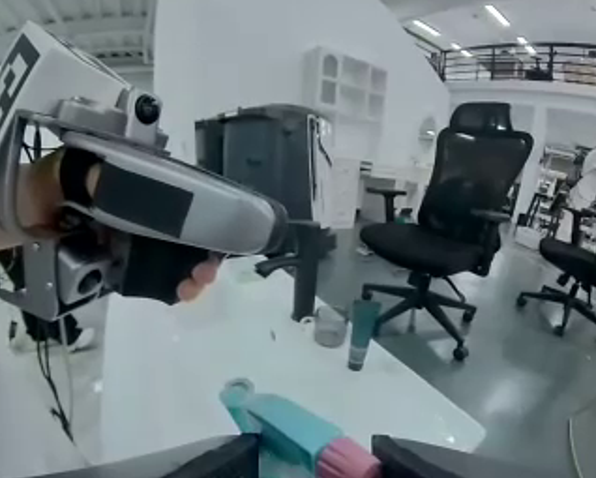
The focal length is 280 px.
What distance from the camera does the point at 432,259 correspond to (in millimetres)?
966

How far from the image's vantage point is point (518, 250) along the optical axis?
2.69 m

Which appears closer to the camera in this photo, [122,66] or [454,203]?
[454,203]

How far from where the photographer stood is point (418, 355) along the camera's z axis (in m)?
1.05

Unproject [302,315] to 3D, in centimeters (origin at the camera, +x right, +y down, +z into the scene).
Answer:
(0.8, 13.0, 46.8)

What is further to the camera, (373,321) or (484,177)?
(484,177)

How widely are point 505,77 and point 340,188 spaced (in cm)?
447.8

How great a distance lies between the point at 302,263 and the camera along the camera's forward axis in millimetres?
444

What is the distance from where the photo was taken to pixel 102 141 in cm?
11.3

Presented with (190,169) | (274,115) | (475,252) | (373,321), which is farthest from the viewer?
(274,115)

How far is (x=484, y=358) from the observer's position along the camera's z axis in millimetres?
1013

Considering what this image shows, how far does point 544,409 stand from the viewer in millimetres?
715

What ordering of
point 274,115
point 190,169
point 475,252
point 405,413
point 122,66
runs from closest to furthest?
1. point 190,169
2. point 405,413
3. point 475,252
4. point 274,115
5. point 122,66

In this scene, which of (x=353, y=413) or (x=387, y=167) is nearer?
(x=353, y=413)

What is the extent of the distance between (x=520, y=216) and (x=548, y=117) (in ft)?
6.12

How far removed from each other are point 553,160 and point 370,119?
347.7 centimetres

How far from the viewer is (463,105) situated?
48.35 inches

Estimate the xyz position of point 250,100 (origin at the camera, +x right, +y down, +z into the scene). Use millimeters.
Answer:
(-432, -1272, 2545)

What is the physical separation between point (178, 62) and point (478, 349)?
2.35 m

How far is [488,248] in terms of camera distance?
0.95m

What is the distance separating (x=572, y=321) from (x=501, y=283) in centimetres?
56.8

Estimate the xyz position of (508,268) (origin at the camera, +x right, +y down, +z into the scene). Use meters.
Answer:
(1.806, 0.186, 2.084)

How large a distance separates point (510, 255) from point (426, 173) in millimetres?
1705
